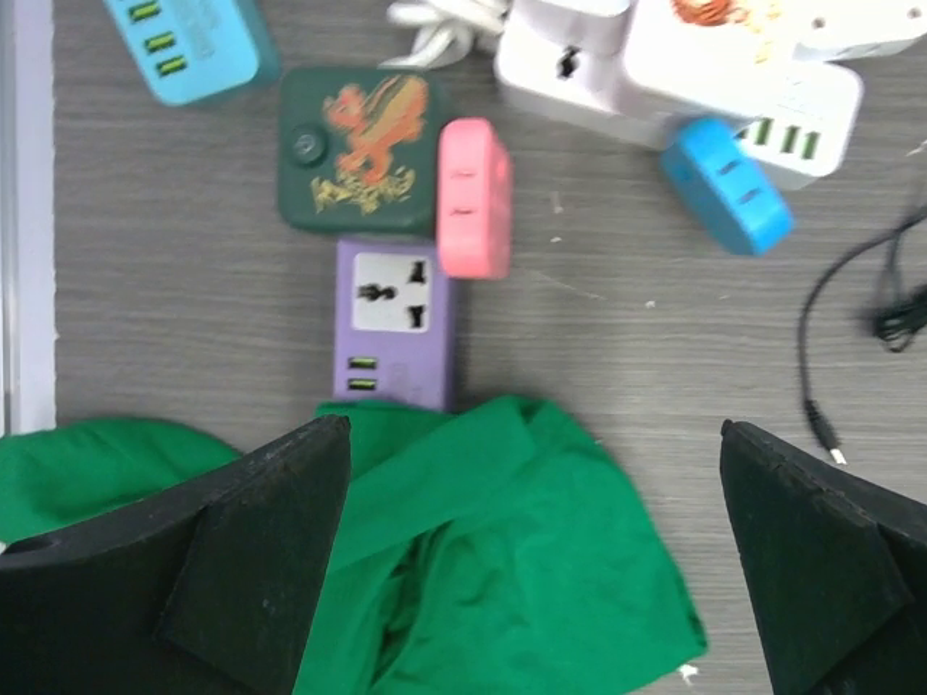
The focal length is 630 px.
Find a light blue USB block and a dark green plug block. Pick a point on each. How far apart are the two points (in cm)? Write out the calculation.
Light blue USB block: at (735, 201), depth ≈ 22.6 cm
Dark green plug block: at (362, 115), depth ≈ 21.1 cm
Difference in the image plane ≈ 13.3 cm
Depth difference = 22.6 − 21.1 = 1.5 cm
Total distance = √(difference in the image plane² + depth difference²) = √(13.3² + 1.5²) = 13.4 cm
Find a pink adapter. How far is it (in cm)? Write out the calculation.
Position in the image: (474, 159)
Edge pixels: (472, 278), (476, 118)
Size in the image = √((476 − 472)² + (278 − 118)²) = 160 px
Real size ≈ 5.5 cm
Depth = focal length × real size / size in the image = 630 × 5.5 / 160 = 21.7 cm
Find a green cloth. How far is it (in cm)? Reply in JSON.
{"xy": [504, 587], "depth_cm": 29.1}
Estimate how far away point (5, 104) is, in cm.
30.9
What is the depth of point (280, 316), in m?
0.307
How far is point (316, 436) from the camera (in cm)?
12.7
